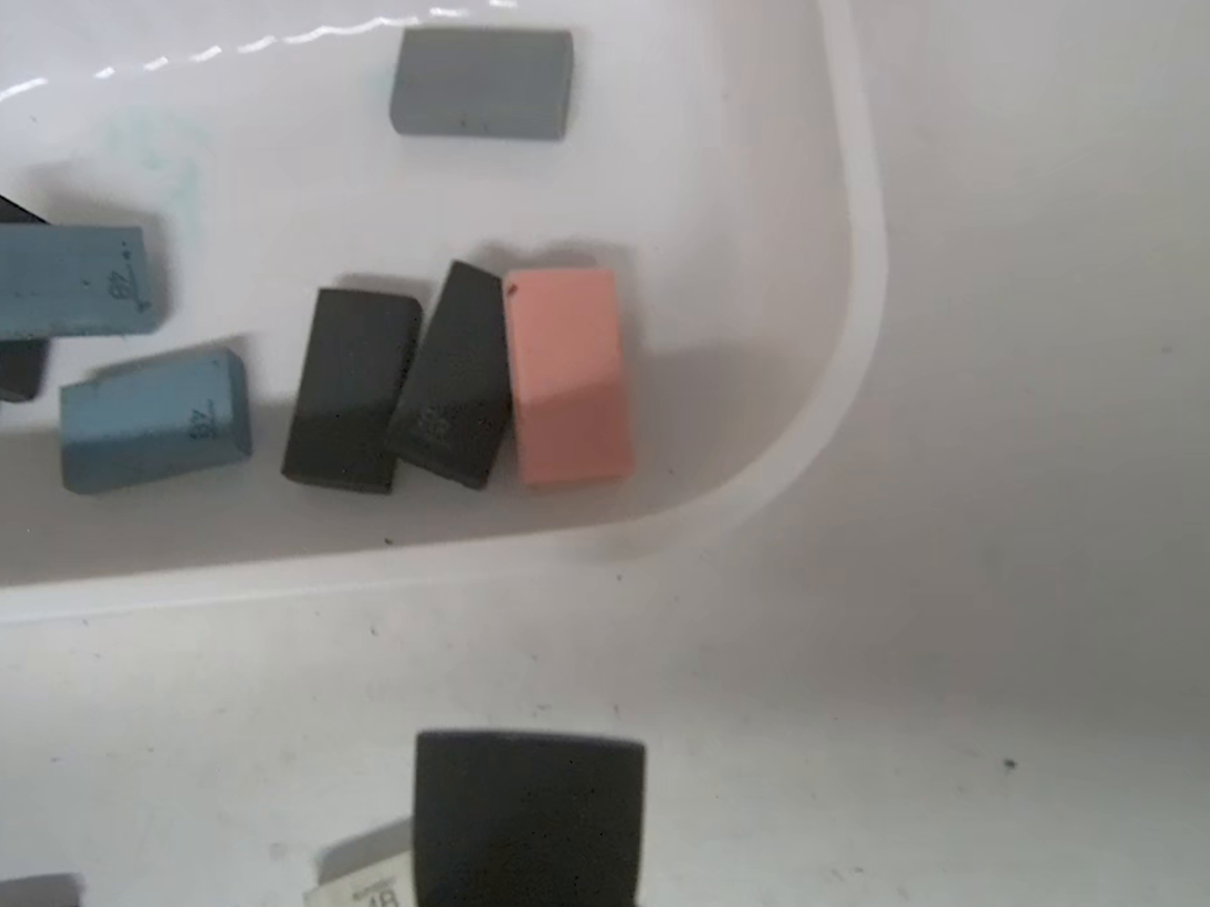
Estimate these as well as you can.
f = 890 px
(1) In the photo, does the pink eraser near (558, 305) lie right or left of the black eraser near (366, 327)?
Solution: Right.
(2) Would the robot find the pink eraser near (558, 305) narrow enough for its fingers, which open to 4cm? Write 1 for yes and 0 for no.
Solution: 1
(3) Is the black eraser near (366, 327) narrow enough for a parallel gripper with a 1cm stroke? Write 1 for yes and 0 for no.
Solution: 0
